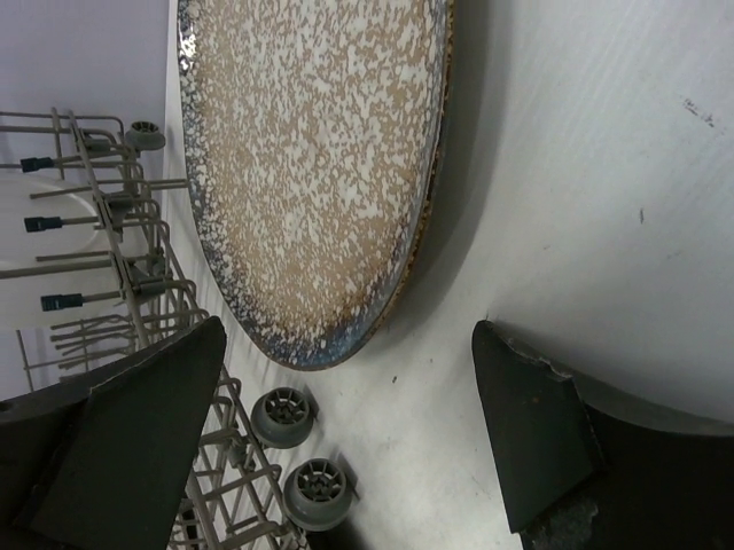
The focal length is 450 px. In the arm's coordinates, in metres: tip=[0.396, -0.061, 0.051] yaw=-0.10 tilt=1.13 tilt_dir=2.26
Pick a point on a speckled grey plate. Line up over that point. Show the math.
Speckled grey plate: at (322, 352)
Where the gripper would land: (431, 315)
Error right in the picture ≈ -0.051 m
Error up in the picture ≈ -0.027 m
Picture right, in the arm's axes = (cos(yaw), sin(yaw)) = (cos(-0.10), sin(-0.10)) = (0.995, -0.100)
Picture up, in the arm's axes = (-sin(yaw), cos(yaw)) = (0.100, 0.995)
Move = error right × picture right + error up × picture up = -0.051 × (0.995, -0.100) + (-0.027) × (0.100, 0.995) = (-0.053, -0.022) m
Goal = tip + move = (0.396, -0.061) + (-0.053, -0.022) = (0.343, -0.083) m
Distance to move = √((-0.053)² + (-0.022)²) = 0.057 m
Already lined up (within 0.02 m)? 0.057 ≥ 0.02, so no
